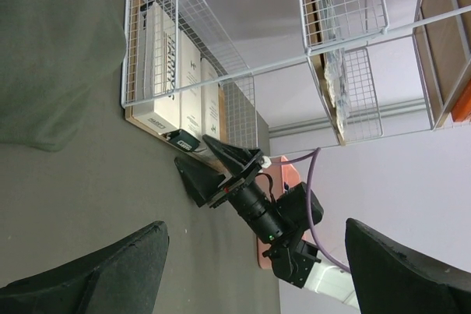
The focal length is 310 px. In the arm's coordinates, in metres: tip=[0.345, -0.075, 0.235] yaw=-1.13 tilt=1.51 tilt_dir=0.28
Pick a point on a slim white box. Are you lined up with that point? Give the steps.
Slim white box: pixel (156, 48)
Where the gripper would land if lowered vertically: left of the picture
Gap right in the picture ≈ 0.054 m
Gap up in the picture ≈ 0.293 m
Picture right, in the arm's axes = (cos(yaw), sin(yaw)) = (cos(-1.13), sin(-1.13)) = (0.427, -0.904)
Picture up, in the arm's axes = (-sin(yaw), cos(yaw)) = (0.904, 0.427)
Move = gap right × picture right + gap up × picture up = 0.054 × (0.427, -0.904) + 0.293 × (0.904, 0.427) = (0.288, 0.076) m
Target = tip + move = (0.345, -0.075) + (0.288, 0.076) = (0.633, 0.001) m
Distance to move = √(0.288² + 0.076²) = 0.298 m
Lined up (within 0.02 m)? 0.298 ≥ 0.02, so no
